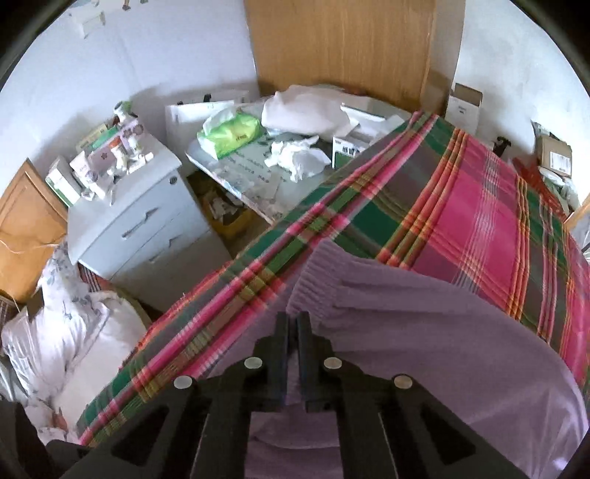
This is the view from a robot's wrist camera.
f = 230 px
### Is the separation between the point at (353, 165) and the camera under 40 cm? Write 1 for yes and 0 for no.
1

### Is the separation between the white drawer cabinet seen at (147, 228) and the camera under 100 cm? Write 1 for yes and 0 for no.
1

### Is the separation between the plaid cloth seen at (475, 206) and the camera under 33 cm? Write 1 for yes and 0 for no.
1

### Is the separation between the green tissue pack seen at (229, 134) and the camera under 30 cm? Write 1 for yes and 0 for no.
0

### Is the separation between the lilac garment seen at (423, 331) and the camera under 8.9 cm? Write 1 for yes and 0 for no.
0

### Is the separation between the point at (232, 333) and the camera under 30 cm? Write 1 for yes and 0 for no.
1

